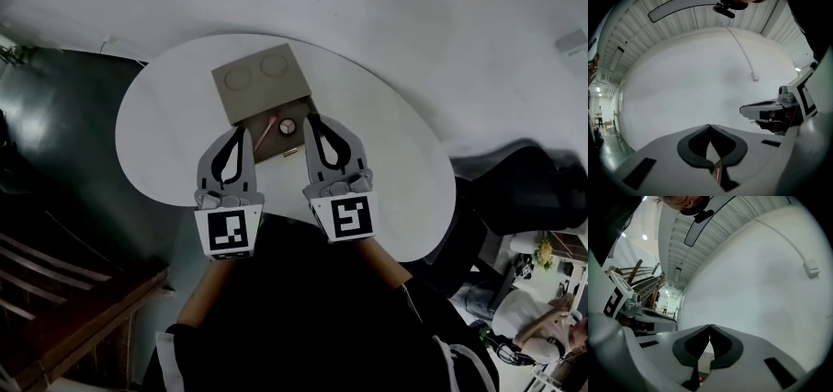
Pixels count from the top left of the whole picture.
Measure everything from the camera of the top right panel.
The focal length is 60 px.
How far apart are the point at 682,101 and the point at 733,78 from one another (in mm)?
567

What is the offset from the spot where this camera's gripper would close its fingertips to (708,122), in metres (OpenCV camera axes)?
(-0.024, 0.170, 0.377)

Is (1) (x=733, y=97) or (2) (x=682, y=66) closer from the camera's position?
(1) (x=733, y=97)

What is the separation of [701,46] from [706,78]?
20.29 inches

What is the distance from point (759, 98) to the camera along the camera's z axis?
498 millimetres

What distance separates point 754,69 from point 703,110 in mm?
741

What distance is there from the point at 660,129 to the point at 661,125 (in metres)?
0.056

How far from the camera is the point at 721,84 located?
1.767 feet

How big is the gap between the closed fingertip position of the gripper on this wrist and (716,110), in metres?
0.399

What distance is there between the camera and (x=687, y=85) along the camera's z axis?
55.7 centimetres

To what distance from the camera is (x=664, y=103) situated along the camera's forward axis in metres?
0.539

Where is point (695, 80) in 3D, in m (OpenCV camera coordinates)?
(-0.149, -0.164, 0.560)

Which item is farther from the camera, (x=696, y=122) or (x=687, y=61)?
(x=687, y=61)

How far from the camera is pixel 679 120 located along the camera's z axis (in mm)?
501

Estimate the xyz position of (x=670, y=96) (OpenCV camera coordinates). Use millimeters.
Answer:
(-425, -2, 548)

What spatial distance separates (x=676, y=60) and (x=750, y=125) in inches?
44.54

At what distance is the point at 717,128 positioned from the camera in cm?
9.1

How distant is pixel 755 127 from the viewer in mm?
435

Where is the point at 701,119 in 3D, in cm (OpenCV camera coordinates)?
(-7.8, 19.8, 49.6)

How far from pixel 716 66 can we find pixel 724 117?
53.0cm

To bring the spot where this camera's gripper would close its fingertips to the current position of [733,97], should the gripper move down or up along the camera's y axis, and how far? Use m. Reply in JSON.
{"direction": "up", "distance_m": 0.051}

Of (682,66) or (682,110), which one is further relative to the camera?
(682,66)

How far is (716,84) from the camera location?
0.542 meters

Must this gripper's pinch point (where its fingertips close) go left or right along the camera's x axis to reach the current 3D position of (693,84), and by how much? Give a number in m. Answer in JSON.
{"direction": "left", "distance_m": 0.179}

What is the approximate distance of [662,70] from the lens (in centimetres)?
62.2
